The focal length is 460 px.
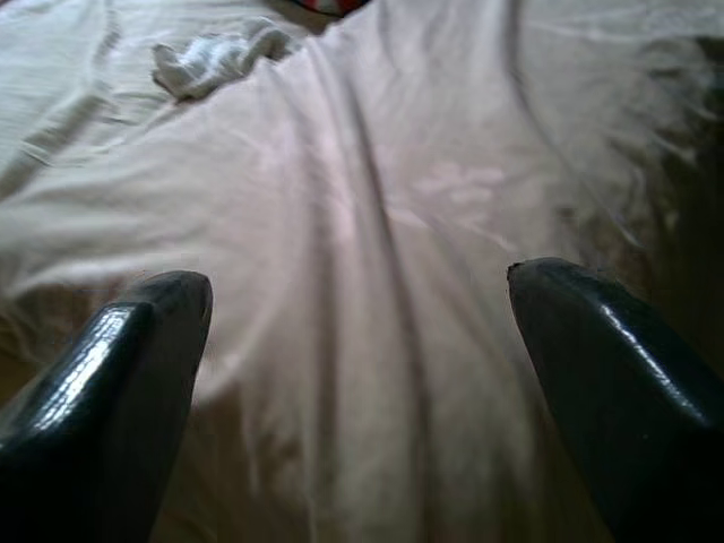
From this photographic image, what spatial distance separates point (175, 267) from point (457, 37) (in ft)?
0.935

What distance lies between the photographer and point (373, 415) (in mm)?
151

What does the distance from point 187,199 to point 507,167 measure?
16.8 cm

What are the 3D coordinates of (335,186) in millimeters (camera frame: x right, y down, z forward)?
(-14, -42, 234)

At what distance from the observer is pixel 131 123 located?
1.685ft

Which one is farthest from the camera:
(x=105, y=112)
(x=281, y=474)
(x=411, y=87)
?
(x=105, y=112)

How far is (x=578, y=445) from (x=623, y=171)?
19.2 cm

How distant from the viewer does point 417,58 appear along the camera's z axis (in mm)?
347

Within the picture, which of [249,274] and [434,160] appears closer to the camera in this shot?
[249,274]

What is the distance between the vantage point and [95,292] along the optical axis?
0.207 m

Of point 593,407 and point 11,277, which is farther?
point 11,277

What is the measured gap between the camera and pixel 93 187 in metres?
0.262

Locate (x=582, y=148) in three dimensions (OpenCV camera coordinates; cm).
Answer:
(11.5, -6.3, 23.8)

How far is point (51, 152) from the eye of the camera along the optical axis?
1.541 feet

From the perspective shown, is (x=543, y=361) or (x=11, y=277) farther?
(x=11, y=277)

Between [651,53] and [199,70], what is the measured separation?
467 millimetres

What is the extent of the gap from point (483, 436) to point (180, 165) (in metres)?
0.220

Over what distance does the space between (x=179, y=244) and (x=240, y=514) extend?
122mm

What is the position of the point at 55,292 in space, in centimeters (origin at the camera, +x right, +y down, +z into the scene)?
(-14.4, 1.1, 21.4)

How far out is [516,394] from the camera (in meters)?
0.160

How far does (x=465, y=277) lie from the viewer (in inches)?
7.27

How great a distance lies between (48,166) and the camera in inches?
17.94

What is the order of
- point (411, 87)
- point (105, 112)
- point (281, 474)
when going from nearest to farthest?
point (281, 474)
point (411, 87)
point (105, 112)
